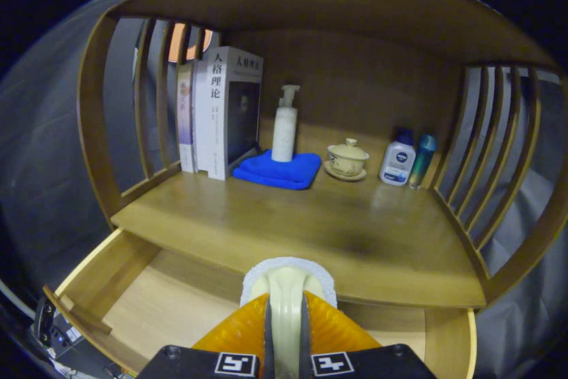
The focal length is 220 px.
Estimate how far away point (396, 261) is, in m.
0.231
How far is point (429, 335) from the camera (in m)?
0.214
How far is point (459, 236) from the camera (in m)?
0.276
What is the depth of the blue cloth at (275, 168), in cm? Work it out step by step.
Real size ≈ 14.4 cm
Opposite edges: (238, 166), (317, 172)
Size in pixels = sqrt((317 - 238)^2 + (172 - 166)^2) = 79 px
Distance = focal length * real size / size in pixels = 220 * 14.4 / 79 = 40.1 cm
